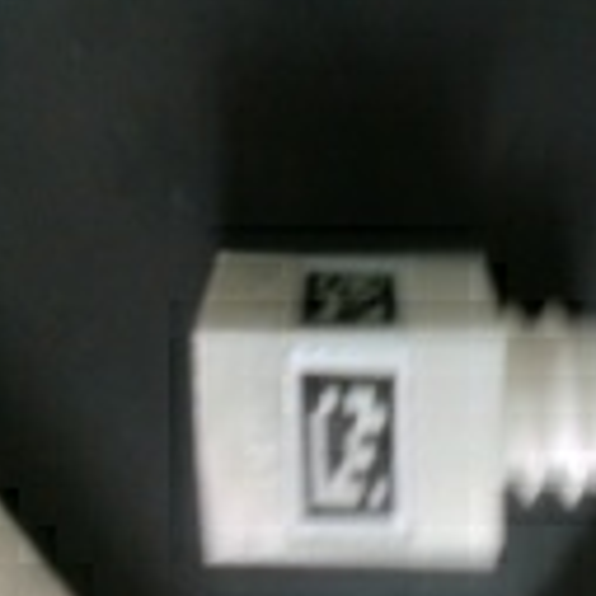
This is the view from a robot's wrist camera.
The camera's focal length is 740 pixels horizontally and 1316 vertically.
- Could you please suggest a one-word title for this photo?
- Marker
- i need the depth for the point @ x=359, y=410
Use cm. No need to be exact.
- About 15 cm
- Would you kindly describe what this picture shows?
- A blurry white block with black-and-white patterned markers on two faces sits against a dark background, with a pale ridged part at its right side.
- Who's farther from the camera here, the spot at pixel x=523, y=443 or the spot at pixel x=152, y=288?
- The spot at pixel x=152, y=288
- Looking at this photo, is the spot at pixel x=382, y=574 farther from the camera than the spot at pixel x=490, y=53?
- Yes
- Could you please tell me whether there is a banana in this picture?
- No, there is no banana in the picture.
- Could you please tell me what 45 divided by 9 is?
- It is five.
